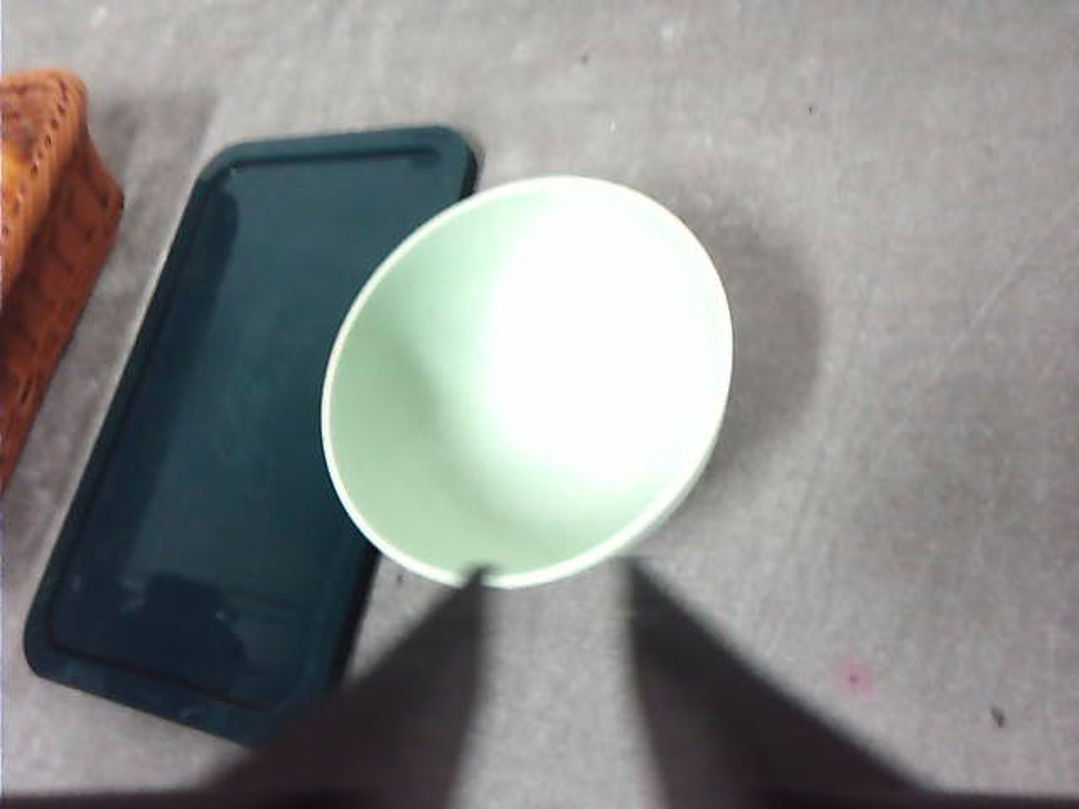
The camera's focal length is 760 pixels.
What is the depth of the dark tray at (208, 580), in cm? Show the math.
True span ≈ 26.6 cm
Opposite edges: (161, 716), (355, 134)
Span in the image = √((355 − 161)² + (716 − 134)²) = 613 px
Distance = focal length × true span / span in the image = 760 × 26.6 / 613 = 33.0 cm
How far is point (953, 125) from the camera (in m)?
0.272
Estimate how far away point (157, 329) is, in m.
0.374
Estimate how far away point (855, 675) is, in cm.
22.3
